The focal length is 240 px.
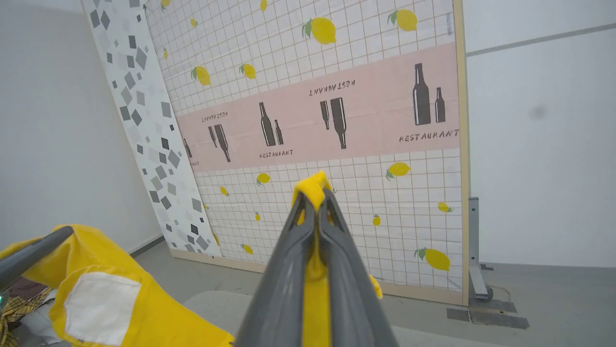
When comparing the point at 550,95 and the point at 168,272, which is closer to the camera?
the point at 550,95

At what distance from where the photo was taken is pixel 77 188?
1.510m

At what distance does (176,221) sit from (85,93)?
1.062m

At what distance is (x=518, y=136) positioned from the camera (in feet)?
2.556

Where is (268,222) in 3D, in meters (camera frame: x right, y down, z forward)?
(-0.191, 0.243, 1.156)

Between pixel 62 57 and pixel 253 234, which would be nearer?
pixel 253 234

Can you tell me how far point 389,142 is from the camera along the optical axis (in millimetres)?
808

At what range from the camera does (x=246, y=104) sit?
1.005 m

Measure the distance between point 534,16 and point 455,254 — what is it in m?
0.788

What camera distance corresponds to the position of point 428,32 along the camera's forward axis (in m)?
0.675

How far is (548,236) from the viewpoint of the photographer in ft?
2.697

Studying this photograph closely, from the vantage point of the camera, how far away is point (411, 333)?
45.2 cm

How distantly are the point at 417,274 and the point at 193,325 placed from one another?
2.874 feet

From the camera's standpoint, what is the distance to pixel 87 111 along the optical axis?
5.069ft

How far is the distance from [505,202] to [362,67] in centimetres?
71.1

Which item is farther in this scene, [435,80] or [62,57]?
[62,57]

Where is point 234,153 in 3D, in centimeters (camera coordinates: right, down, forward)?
(-34.7, -9.2, 111.6)

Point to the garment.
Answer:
(315, 294)
